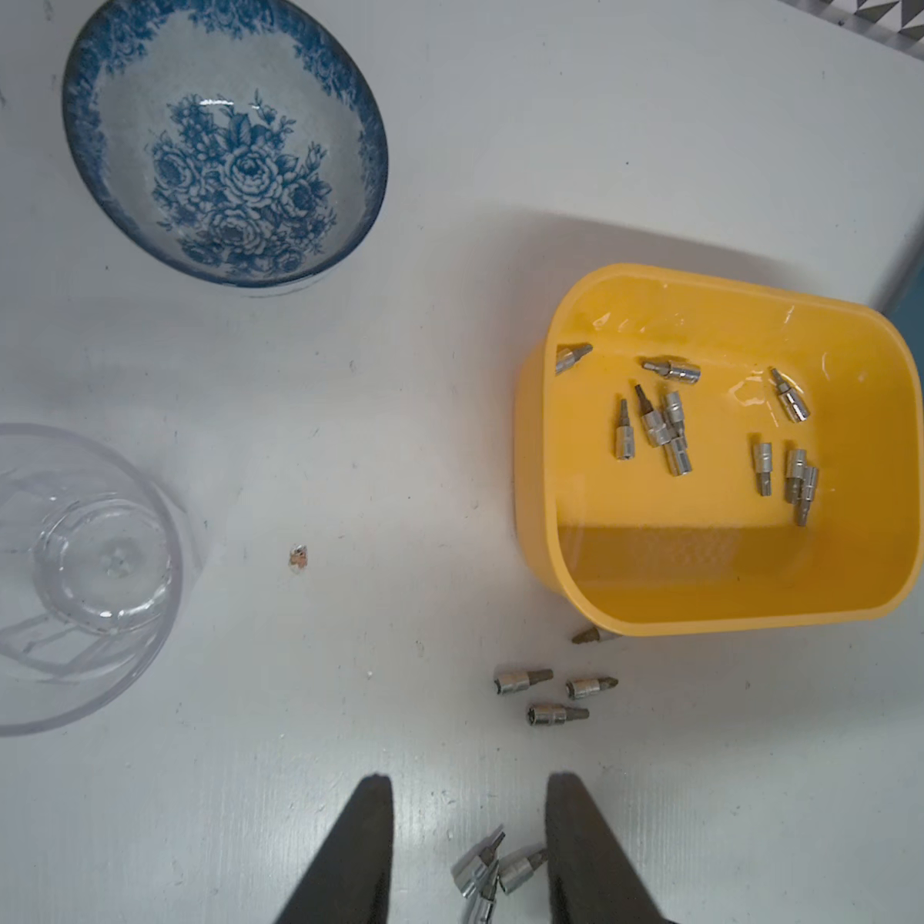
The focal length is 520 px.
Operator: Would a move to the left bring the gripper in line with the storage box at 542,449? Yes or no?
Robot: no
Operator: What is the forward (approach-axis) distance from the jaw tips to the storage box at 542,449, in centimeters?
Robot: 15.3 cm
